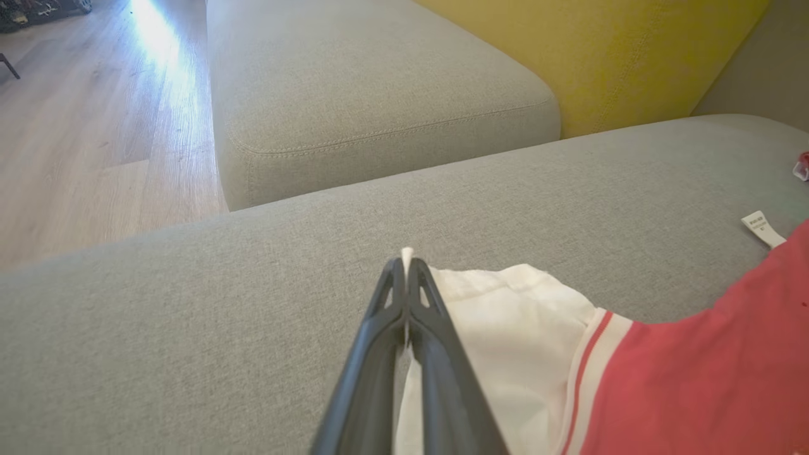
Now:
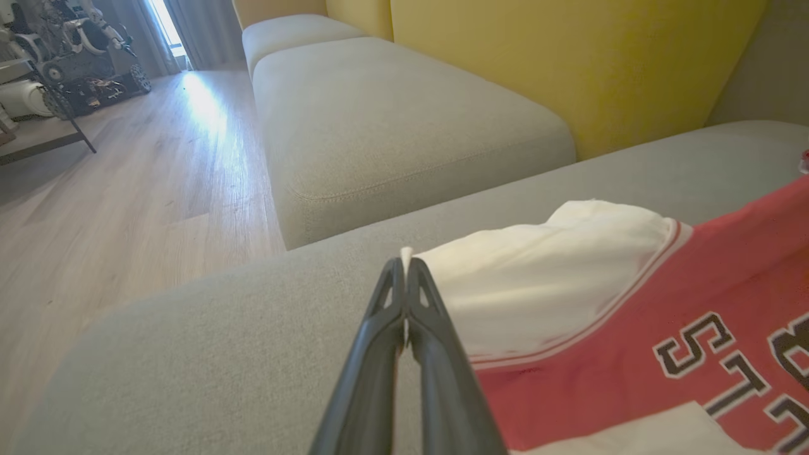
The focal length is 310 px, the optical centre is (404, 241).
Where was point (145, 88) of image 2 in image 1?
[84, 8]
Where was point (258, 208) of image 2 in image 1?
[207, 158]
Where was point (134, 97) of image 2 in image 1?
[71, 17]
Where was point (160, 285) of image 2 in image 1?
[87, 240]
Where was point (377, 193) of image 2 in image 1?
[337, 152]
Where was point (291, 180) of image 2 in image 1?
[234, 127]
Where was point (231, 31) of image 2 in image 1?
out of view
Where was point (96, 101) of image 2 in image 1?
[22, 17]
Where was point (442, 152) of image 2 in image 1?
[417, 111]
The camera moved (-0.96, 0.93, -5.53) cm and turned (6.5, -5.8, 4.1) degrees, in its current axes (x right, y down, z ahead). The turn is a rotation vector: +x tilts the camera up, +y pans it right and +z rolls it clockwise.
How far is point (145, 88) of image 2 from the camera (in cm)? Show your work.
In image 1: (84, 8)
Lens distortion: too large to triangulate
Depth by eye ≈ 227.2 cm
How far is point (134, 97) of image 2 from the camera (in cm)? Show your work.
In image 1: (71, 17)
Lens distortion: too large to triangulate
Depth by eye ≈ 223.5 cm
